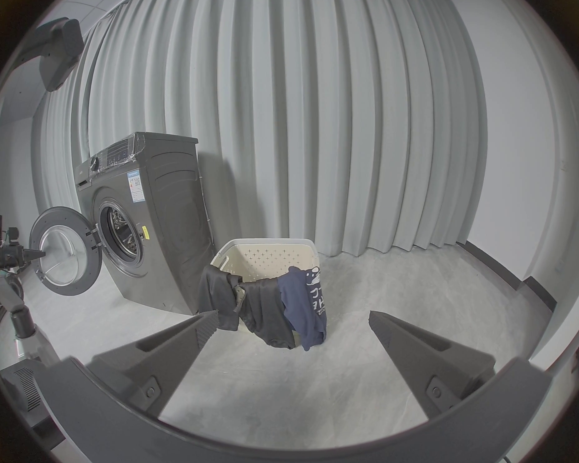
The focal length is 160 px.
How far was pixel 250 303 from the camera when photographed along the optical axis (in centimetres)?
48.4

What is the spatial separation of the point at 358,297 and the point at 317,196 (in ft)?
2.150

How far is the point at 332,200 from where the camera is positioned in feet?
3.252

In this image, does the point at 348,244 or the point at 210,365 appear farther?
the point at 348,244

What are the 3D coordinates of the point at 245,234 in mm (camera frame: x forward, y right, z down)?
(1068, -293, 20)

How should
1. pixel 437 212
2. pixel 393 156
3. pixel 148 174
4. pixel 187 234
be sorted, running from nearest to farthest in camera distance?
pixel 148 174
pixel 187 234
pixel 393 156
pixel 437 212

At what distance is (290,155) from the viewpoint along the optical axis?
0.918m

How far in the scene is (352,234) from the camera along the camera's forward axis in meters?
1.102

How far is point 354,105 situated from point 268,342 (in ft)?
4.201

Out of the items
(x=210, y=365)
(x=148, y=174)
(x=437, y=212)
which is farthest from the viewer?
(x=437, y=212)

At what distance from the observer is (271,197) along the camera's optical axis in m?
0.985

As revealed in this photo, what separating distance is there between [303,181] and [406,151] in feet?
2.307

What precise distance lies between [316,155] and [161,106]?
3.649ft

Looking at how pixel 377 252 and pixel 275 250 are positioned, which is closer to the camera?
pixel 275 250

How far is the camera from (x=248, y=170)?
94.4 centimetres

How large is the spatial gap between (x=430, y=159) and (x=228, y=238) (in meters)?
1.526

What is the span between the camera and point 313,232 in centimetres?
112.4

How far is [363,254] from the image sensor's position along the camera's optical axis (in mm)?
1202

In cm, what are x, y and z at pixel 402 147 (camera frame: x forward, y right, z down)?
(82.3, 71.3, -52.8)

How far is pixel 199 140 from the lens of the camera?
2.655 feet

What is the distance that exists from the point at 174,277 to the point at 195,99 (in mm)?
978

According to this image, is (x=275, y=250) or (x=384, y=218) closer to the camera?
(x=275, y=250)

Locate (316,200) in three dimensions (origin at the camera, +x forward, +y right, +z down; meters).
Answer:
(1.034, 0.177, -0.200)
